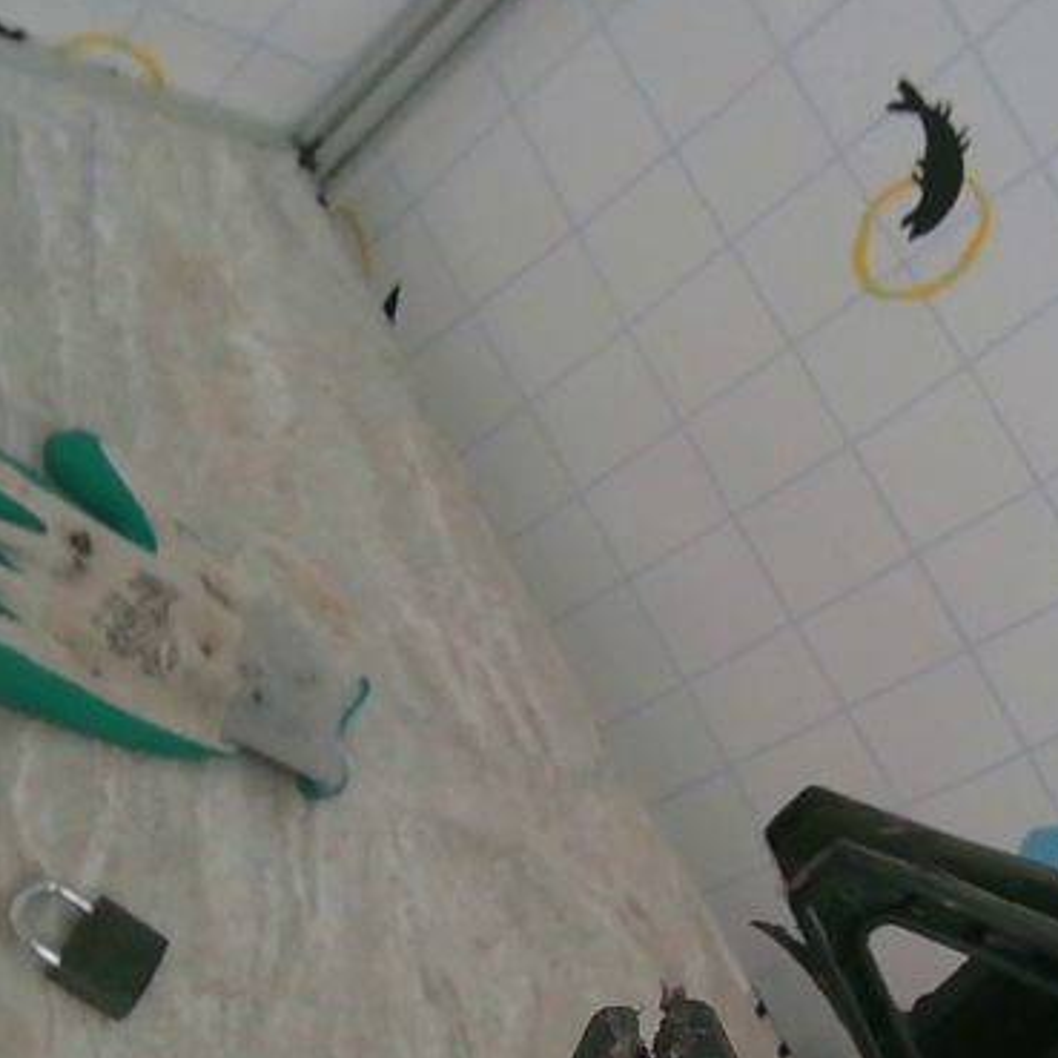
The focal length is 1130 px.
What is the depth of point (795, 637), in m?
0.719
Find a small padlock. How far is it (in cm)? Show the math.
Pixel: (110, 953)
Opposite edges: (15, 898), (147, 983)
Size in the image = √((147 − 15)² + (983 − 898)²) = 157 px
Real size ≈ 5.0 cm
Distance from the camera = focal length × real size ÷ size in the image = 1130 × 5.0 ÷ 157 = 36.0 cm
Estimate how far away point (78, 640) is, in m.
0.404
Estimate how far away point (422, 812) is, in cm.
53.1
